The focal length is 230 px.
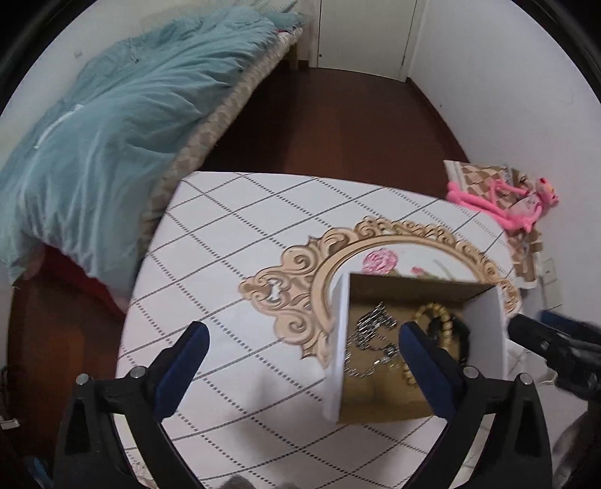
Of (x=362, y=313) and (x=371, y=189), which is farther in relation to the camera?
(x=371, y=189)

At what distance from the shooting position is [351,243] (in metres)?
0.276

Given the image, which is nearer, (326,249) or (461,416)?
(461,416)

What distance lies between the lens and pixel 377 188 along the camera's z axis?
0.318 metres

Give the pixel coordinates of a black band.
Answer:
(459, 330)

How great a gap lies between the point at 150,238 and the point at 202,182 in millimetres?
116

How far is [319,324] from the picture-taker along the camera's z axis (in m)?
0.232

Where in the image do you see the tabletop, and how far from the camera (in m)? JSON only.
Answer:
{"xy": [233, 240], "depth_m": 0.273}

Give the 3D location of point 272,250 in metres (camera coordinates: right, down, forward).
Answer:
(-0.035, -0.006, 0.269)

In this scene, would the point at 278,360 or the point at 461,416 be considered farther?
the point at 278,360

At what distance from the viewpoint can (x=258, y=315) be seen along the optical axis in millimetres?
234

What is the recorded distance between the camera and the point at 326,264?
263mm

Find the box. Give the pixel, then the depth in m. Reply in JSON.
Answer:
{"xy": [484, 320], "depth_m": 0.188}

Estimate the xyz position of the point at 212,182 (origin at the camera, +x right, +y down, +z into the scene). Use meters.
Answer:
(-0.135, -0.110, 0.316)

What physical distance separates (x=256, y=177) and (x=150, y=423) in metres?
0.324

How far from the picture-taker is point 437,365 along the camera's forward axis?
7.0 cm

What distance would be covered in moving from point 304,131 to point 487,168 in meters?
0.901

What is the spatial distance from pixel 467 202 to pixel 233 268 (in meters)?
0.743

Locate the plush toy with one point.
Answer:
[500, 205]

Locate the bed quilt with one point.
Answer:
[112,125]

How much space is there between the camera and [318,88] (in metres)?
1.358

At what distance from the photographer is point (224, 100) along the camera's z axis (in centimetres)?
44.2

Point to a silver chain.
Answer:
(372, 326)
